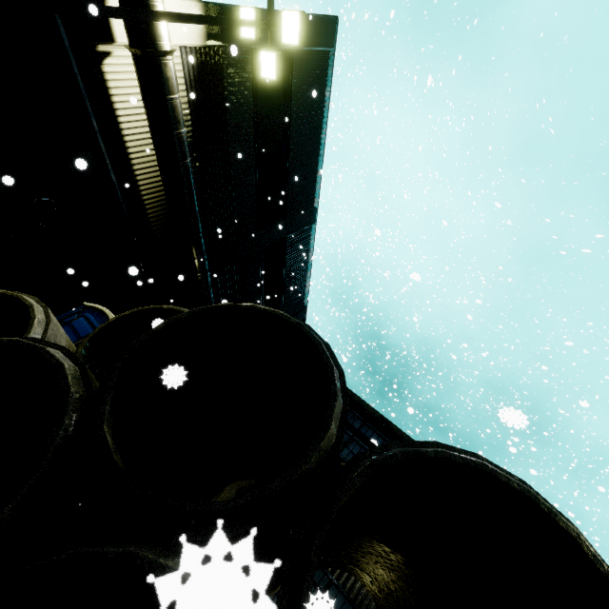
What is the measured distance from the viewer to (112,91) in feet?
27.3

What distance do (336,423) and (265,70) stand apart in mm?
10742

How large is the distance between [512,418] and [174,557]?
2.03m

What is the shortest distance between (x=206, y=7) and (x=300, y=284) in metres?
14.4

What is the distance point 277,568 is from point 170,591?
4.14 metres

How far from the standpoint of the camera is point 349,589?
6.97 meters

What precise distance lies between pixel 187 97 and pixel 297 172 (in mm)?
6387

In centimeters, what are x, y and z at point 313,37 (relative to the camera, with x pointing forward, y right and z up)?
(1179, 35, 1033)

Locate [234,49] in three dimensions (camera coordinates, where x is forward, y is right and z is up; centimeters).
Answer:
(555, -127, 466)

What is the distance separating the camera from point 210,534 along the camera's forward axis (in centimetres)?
185

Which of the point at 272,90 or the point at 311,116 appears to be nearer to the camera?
the point at 272,90

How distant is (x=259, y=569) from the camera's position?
0.40 metres

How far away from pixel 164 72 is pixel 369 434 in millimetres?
11729

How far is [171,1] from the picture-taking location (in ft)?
26.6

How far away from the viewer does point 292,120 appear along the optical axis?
13.3m

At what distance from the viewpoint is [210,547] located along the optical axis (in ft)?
1.35

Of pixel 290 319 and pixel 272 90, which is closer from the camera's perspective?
pixel 290 319

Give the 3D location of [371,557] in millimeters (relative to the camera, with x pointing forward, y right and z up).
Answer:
(4559, 1004, -3782)

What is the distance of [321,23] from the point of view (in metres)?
11.7

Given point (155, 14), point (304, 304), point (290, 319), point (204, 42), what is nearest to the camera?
point (290, 319)

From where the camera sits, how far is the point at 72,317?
24.2ft

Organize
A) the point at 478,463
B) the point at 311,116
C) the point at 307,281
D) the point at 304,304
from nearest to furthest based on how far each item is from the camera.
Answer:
the point at 478,463 → the point at 311,116 → the point at 307,281 → the point at 304,304

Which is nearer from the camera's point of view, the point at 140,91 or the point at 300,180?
the point at 140,91
